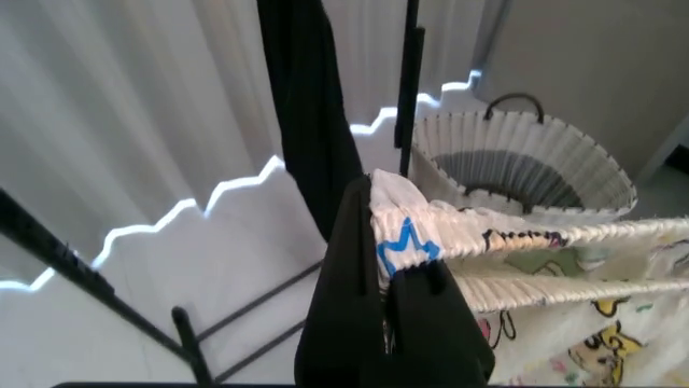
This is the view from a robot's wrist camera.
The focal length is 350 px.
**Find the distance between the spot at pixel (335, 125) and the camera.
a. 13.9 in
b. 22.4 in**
b

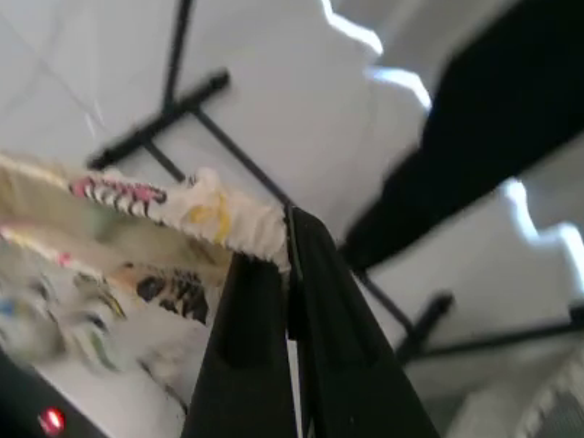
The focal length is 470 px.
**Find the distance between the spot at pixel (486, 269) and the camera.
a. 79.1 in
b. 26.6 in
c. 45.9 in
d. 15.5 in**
c

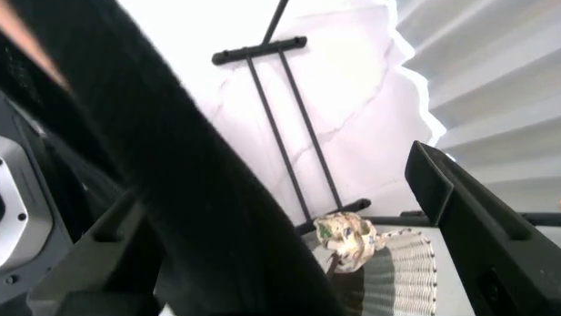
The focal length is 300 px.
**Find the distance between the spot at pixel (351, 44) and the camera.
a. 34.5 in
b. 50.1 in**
b

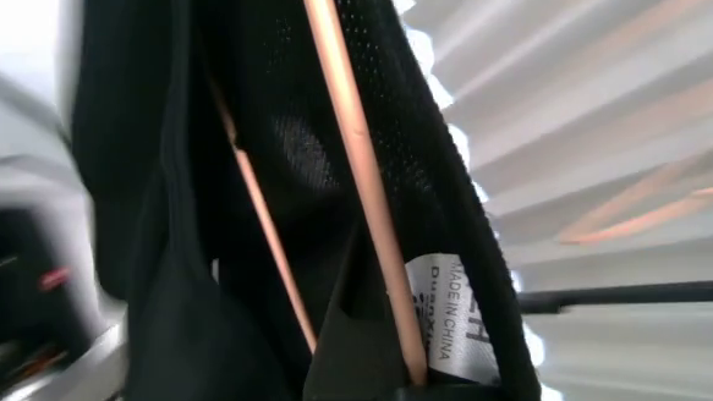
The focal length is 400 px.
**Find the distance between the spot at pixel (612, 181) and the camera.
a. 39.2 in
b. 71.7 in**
a

